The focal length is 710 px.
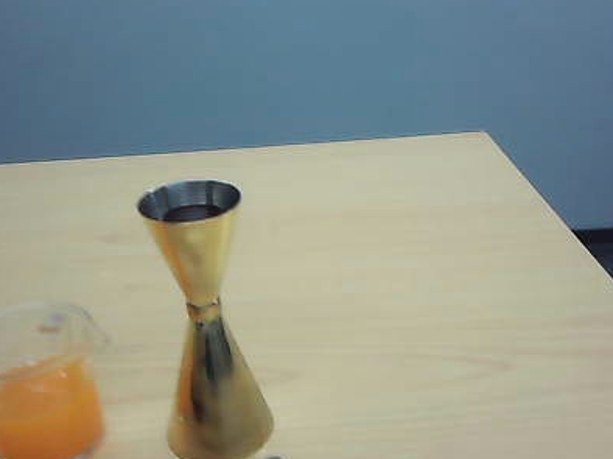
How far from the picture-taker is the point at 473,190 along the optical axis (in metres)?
0.60

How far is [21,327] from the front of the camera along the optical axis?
1.151 feet

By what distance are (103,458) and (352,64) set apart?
1541 mm

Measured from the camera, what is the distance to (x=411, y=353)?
400mm

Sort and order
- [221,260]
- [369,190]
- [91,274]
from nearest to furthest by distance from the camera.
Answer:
[221,260], [91,274], [369,190]

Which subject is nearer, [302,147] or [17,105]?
[302,147]

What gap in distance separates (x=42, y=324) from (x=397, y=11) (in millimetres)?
1529

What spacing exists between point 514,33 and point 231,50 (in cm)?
70.7

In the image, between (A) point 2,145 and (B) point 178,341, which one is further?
(A) point 2,145

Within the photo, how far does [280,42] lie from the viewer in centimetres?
173.0

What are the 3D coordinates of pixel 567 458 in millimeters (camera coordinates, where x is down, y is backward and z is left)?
(104, -324, -118)

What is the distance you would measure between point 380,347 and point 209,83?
144.8 cm

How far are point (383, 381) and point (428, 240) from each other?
169mm

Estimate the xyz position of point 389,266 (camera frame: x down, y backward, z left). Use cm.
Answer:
(2.6, -49.0, -5.8)

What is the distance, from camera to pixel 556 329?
1.361 feet

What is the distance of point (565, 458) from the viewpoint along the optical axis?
32.4 centimetres

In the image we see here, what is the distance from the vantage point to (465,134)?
725 millimetres

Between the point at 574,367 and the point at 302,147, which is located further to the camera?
the point at 302,147

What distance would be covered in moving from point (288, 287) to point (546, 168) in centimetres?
163.8

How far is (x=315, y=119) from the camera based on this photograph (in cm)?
182.9

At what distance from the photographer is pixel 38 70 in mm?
1712

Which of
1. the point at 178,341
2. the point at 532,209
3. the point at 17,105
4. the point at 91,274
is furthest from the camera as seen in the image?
the point at 17,105

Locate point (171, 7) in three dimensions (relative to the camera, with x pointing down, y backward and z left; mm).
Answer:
(-525, -1669, 317)
